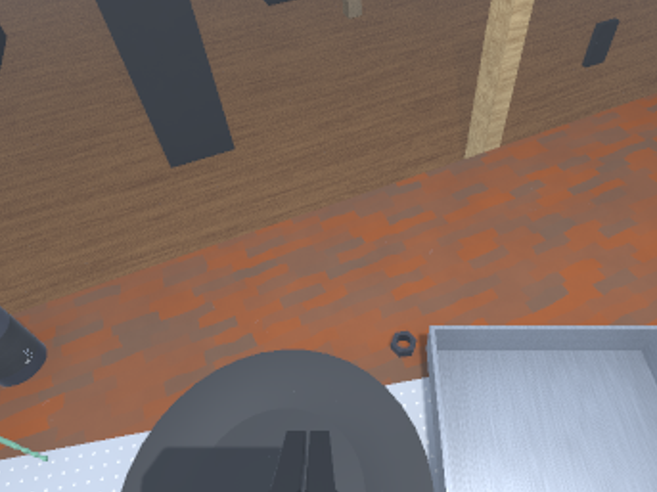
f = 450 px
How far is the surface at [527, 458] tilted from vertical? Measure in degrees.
90°.
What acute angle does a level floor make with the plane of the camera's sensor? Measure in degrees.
42°.
